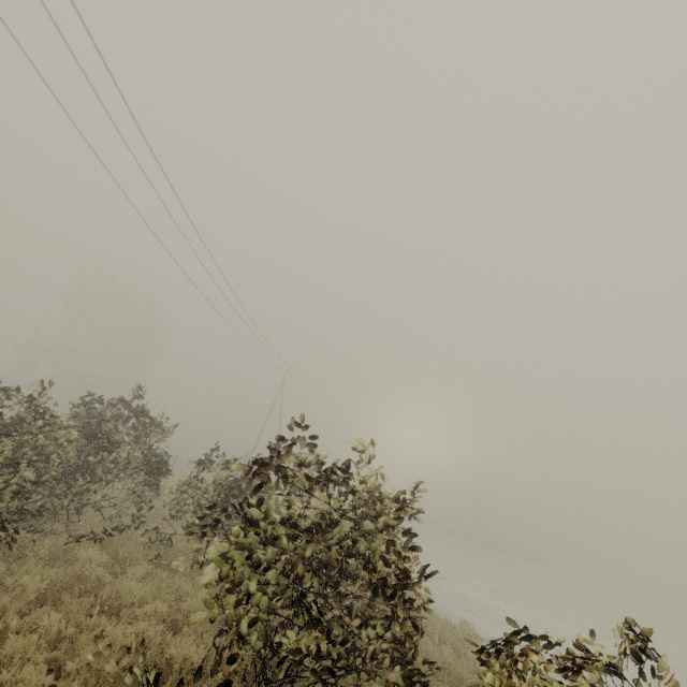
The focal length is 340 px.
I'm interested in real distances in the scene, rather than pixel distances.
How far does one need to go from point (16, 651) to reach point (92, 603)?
186cm

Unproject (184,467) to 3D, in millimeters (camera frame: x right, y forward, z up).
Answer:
(-13915, 29984, -10822)

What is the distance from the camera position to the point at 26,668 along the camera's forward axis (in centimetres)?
376

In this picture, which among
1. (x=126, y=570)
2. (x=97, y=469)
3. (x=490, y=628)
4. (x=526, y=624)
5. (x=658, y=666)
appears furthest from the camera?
(x=526, y=624)

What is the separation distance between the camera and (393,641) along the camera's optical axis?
4.00 metres

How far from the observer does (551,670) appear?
8.46 ft

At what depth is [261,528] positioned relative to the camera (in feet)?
12.5

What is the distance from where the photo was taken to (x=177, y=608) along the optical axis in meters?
6.55

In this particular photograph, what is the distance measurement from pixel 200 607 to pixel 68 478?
17.6 ft

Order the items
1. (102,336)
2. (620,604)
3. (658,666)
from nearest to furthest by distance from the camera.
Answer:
(658,666)
(620,604)
(102,336)

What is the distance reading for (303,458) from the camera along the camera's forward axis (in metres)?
5.21

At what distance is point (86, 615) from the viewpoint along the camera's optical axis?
5641 millimetres

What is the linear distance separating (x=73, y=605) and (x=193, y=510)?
181 inches

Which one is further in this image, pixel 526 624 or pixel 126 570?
pixel 526 624

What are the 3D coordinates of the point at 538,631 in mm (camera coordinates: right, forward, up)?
(8366, 14750, -12376)

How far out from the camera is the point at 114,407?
920 cm

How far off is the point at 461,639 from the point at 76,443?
440 inches

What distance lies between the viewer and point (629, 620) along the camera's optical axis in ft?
7.35

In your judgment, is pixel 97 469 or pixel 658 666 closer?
pixel 658 666
